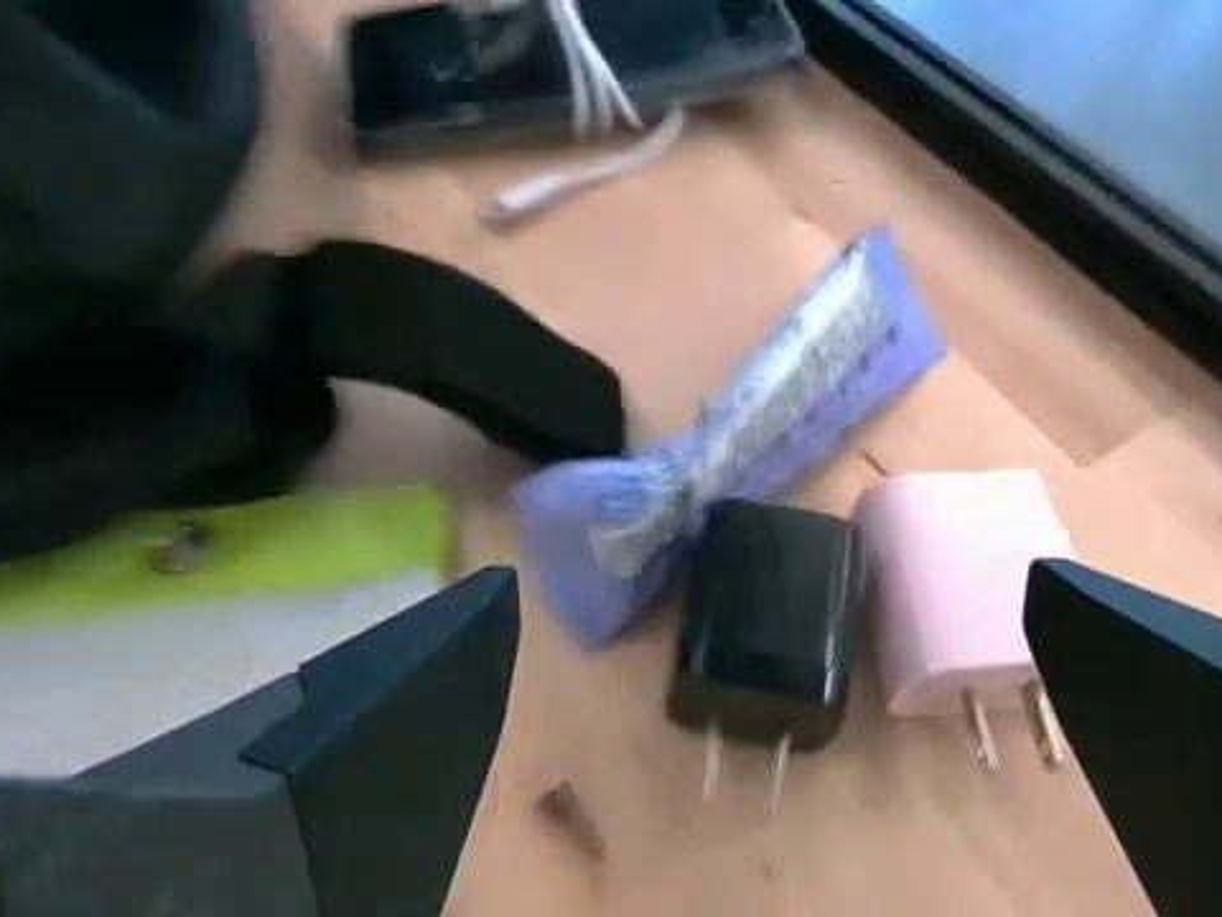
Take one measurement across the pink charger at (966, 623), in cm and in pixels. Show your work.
Actual size ≈ 5.1 cm
Endpoints: (960, 472), (971, 726)
Size in pixels = √((971 − 960)² + (726 − 472)²) = 254 px
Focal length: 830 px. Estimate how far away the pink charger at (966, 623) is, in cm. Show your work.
Depth = focal length × actual size / size in pixels = 830 × 5.1 / 254 = 16.7 cm
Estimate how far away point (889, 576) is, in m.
0.159
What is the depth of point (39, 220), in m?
0.163
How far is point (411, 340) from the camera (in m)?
0.164
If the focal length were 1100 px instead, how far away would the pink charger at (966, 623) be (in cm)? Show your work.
Depth = focal length × actual size / size in pixels = 1100 × 5.1 / 254 = 22.1 cm
